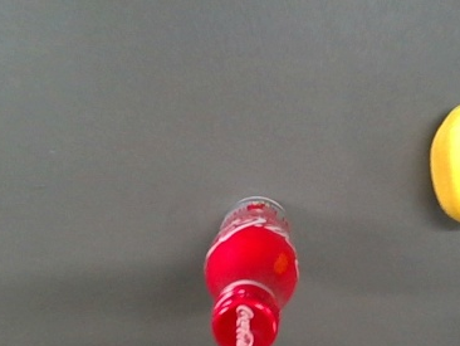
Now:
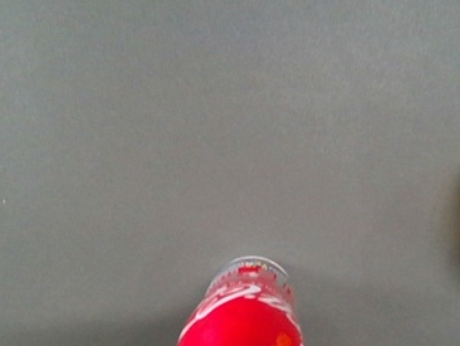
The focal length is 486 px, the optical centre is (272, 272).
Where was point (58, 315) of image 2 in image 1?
[99, 245]
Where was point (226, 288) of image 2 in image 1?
[240, 220]
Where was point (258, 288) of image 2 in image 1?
[264, 220]
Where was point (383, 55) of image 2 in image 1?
[366, 28]
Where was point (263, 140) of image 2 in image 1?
[265, 100]
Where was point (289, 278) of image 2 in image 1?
[287, 214]
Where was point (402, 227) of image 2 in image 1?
[379, 172]
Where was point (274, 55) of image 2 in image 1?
[275, 28]
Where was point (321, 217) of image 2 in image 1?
[312, 164]
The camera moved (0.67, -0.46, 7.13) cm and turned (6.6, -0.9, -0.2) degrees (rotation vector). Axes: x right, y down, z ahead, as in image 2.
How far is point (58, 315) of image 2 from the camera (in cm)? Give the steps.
In image 1: (99, 245)
Lens distortion: small
Without the rotation = (99, 245) rotated by (-6.6, 0.9, 0.2) degrees = (108, 300)
Parallax in x = 108 - 58 = 50 px
Pixels from centre = 108 - 272 = -164 px
Depth = (focal length × move right - pixels from centre × move ahead) / parallax = (486 × 0.67 - (-164) × 7.13) / 50 = (325.62 - (-1169.32)) / 50 = 1494.94 / 50 = 29.9 cm
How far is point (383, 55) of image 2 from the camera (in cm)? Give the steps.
In image 1: (366, 28)
Lens distortion: small
Without the rotation = (366, 28) rotated by (-6.6, 0.9, 0.2) degrees = (370, 94)
Parallax in y = 94 - 55 = 39 px
Pixels from centre = 94 - 272 = -178 px
Depth = (focal length × move down - pixels from centre × move ahead) / parallax = (486 × (-0.46) - (-178) × 7.13) / 39 = (-223.56 - (-1269.14)) / 39 = 1045.58 / 39 = 26.8 cm
